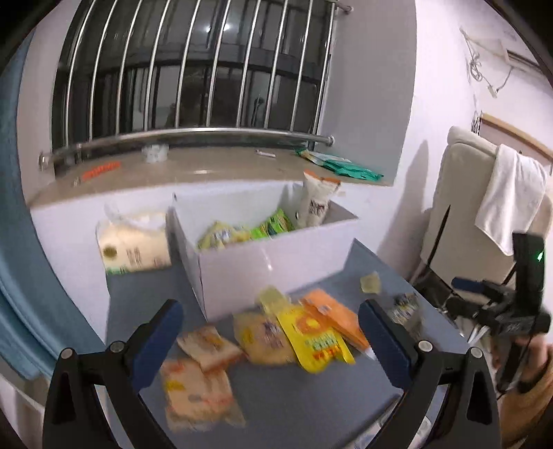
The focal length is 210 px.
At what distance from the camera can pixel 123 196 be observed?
35.8 centimetres

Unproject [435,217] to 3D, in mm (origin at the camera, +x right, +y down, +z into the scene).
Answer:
(666, -89, 677)

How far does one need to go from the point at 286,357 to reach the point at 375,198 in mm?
657

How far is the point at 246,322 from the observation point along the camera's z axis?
0.266m

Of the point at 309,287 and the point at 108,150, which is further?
the point at 108,150

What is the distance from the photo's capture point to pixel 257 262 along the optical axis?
10.41 inches

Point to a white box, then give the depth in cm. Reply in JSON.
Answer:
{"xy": [262, 262], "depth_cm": 27.0}

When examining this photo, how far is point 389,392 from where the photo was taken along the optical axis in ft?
0.636

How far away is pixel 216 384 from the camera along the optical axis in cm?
18.5

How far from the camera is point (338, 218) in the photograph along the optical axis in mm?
398

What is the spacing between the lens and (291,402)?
0.620 ft

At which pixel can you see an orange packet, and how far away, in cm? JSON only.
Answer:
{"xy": [337, 318], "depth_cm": 28.1}

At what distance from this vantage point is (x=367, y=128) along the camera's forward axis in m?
0.758

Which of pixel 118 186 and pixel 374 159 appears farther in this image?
pixel 374 159

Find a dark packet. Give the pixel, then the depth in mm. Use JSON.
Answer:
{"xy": [406, 309], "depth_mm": 268}

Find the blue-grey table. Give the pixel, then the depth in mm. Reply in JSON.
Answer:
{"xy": [305, 396], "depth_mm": 196}

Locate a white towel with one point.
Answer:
[511, 197]

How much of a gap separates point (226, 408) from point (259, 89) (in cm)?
103.7

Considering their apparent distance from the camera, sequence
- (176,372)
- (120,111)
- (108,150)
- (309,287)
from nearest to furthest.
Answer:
(176,372) < (309,287) < (120,111) < (108,150)

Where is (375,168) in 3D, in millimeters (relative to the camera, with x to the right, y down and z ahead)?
(425, -291, 772)

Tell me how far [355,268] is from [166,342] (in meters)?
0.419

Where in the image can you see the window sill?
[194, 170]

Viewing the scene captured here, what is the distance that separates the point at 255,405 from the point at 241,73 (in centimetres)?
98.1
